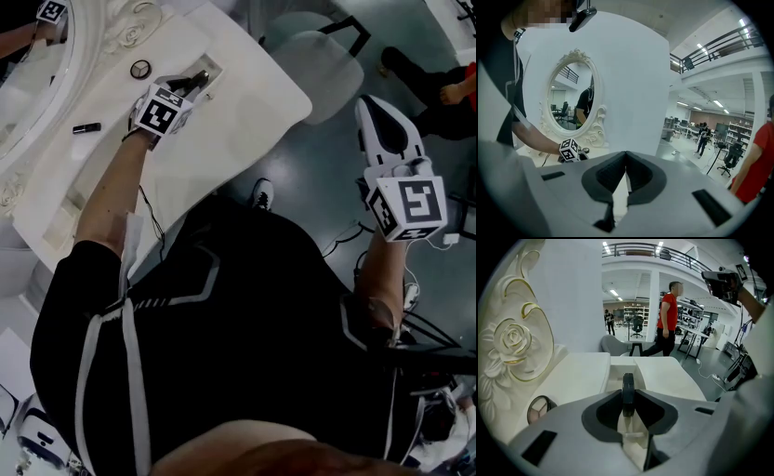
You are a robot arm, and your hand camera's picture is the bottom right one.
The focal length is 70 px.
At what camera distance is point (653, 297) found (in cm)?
164.3

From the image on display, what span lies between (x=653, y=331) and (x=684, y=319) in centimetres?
143.7

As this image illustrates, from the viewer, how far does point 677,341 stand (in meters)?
2.766

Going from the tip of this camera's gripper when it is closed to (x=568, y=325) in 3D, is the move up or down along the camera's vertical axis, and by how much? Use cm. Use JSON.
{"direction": "up", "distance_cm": 15.8}

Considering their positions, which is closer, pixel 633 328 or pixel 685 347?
pixel 685 347

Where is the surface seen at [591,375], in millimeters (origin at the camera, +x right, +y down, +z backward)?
(-68, 36, -121)

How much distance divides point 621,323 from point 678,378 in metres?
4.915

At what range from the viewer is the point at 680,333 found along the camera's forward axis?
7.642 ft

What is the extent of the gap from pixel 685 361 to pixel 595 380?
92.22 inches

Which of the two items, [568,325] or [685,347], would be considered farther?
[685,347]

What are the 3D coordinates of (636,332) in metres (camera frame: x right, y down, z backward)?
(0.523, -1.375, -3.922)

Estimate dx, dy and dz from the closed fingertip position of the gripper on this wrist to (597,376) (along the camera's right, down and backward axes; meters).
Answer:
(-0.063, -0.016, -0.011)

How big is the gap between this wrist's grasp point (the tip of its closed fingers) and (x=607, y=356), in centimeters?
9.9

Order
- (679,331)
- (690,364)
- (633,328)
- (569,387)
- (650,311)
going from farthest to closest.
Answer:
(633,328) → (679,331) → (650,311) → (690,364) → (569,387)

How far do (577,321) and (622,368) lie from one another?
0.848 ft

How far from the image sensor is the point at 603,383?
0.363ft

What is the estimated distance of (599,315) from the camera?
0.442 metres

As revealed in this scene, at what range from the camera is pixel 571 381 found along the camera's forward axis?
0.105 metres

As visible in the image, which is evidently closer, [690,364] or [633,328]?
[690,364]

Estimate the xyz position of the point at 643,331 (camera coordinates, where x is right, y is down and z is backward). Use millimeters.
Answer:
(1050, -1529, -4147)

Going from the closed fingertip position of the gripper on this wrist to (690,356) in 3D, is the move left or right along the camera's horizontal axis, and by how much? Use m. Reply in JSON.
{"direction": "right", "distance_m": 2.048}

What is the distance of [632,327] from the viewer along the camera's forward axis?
3551 millimetres

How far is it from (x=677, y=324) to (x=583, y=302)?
116.92 inches

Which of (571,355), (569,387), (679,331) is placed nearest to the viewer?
(569,387)

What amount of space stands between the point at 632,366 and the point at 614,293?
16.884 feet

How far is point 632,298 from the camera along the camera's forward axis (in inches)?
154.08

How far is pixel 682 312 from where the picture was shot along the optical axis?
182.8 centimetres
